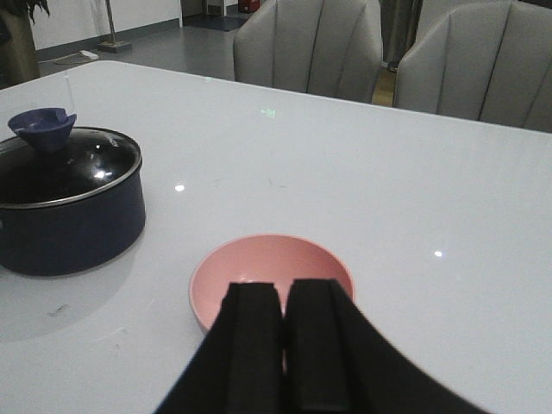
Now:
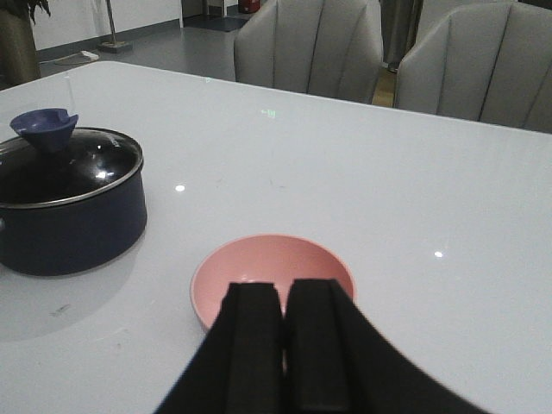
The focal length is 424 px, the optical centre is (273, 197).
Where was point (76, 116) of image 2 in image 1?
[74, 116]
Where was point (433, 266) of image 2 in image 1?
[433, 265]
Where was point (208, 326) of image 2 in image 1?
[207, 326]
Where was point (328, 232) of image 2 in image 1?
[327, 232]
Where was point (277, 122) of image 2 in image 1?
[276, 121]
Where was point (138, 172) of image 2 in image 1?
[136, 172]
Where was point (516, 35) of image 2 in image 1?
[515, 34]
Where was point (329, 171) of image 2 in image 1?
[328, 170]
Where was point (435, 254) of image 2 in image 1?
[435, 253]
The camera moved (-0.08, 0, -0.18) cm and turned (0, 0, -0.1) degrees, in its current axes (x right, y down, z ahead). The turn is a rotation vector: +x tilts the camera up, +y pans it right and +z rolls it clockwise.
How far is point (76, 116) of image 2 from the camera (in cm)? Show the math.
Match in image 1: (74, 116)
Lens distortion: small
Corrected for the turn = (74, 116) rotated by (0, 0, 0.1) degrees = (74, 116)
Shift in x = 74 - 76 = -2 px, too small to triangulate
Depth ≈ 44.4 cm
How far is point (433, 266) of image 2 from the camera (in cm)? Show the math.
Match in image 1: (433, 265)
Lens distortion: small
Corrected for the turn = (433, 265) rotated by (0, 0, 0.1) degrees = (433, 265)
Shift in y = 265 - 266 = -1 px, too small to triangulate
Depth ≈ 46.2 cm
